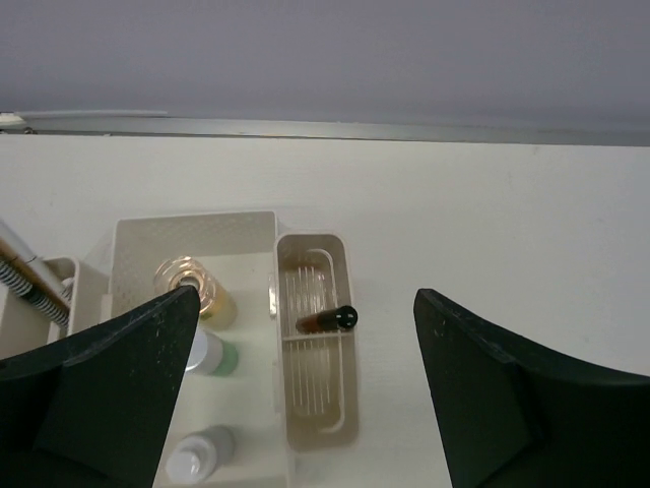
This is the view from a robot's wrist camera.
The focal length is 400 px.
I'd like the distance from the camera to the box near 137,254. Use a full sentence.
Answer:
Relative to the camera, the box near 137,254 sits at a depth of 31.1 centimeters.
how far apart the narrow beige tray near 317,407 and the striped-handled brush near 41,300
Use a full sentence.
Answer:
The straight-line distance between the narrow beige tray near 317,407 and the striped-handled brush near 41,300 is 18.6 centimeters.
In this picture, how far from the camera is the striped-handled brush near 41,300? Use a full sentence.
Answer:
The striped-handled brush near 41,300 has a depth from the camera of 24.8 centimeters.
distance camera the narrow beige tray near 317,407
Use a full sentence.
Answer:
The distance between the lens and the narrow beige tray near 317,407 is 23.6 centimeters.
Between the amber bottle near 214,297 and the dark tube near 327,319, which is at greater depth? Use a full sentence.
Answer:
Of the amber bottle near 214,297 and the dark tube near 327,319, the camera is farther from the amber bottle.
